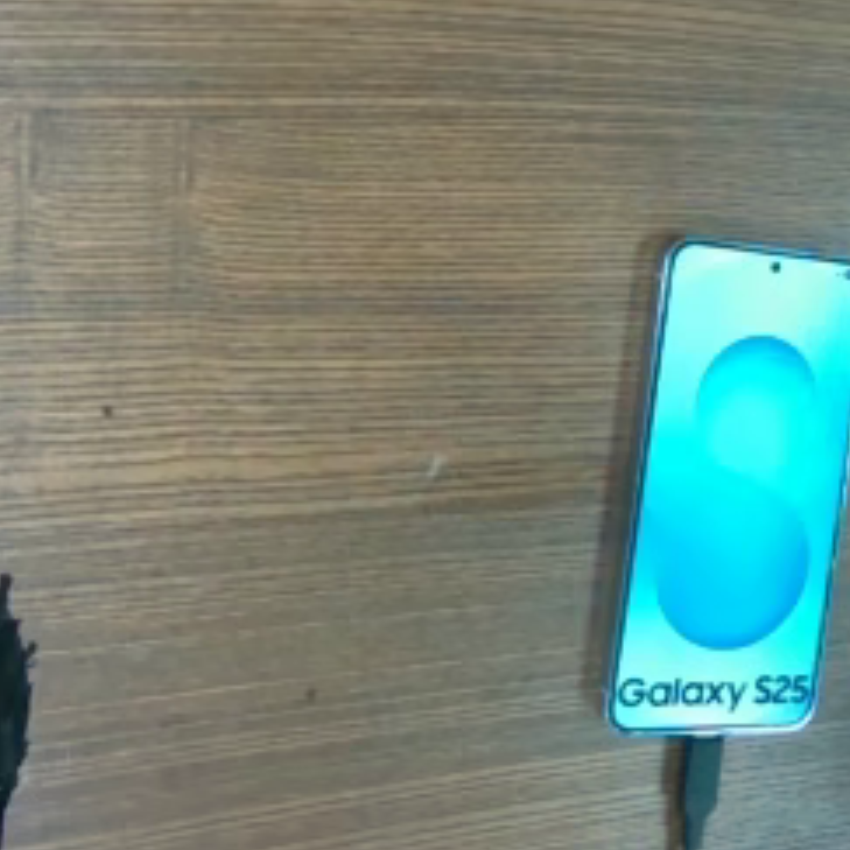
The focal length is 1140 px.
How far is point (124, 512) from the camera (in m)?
0.28
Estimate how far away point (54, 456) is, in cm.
27.9
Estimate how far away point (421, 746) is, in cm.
31.6
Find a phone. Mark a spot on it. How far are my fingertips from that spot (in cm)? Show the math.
Where the fingertips would meet: pixel (564, 660), depth ~ 9.5 cm
Phone: pixel (764, 309), depth ~ 33.5 cm
Forward = object depth - fingertip depth = 33.5 - 9.5 = 24.0 cm
Right of the fingertips ~ 5.6 cm
Down from the fingertips ~ -1.9 cm
Total distance = sqrt(forward**2 + right**2 + down**2) = sqrt(24.0**2 + 5.6**2 + (-1.9)**2) = 24.7 cm
